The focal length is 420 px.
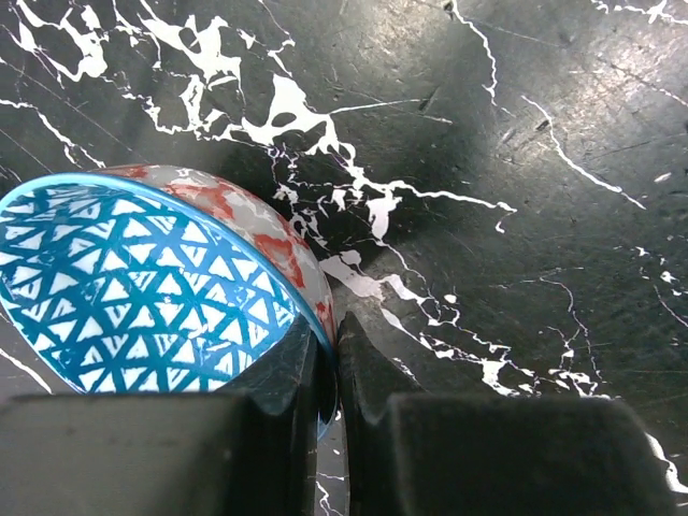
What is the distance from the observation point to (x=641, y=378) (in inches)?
6.40

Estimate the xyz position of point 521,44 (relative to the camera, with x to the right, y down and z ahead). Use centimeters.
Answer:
(5.5, -6.4, 12.3)

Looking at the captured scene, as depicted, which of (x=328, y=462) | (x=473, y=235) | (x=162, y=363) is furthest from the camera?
(x=328, y=462)

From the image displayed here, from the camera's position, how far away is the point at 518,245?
0.151 metres

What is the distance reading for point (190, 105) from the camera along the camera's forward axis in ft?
0.527

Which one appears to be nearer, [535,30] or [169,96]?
[535,30]

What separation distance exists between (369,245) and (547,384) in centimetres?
9.5

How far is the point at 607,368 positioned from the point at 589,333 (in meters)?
0.018

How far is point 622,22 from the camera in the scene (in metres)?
0.114

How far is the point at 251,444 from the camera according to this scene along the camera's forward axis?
44mm

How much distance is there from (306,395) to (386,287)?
97 millimetres

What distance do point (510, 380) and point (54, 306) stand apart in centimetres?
18.4

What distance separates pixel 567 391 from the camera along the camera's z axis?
0.174 m

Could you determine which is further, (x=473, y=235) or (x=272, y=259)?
(x=473, y=235)

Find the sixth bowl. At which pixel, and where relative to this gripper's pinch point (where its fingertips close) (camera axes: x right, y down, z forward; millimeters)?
(139,289), offset (-78, -7, 22)

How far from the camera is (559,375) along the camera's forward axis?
17.2cm

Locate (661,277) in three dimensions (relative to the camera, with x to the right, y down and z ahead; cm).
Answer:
(11.2, 0.6, 14.3)

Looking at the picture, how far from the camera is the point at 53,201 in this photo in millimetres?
129
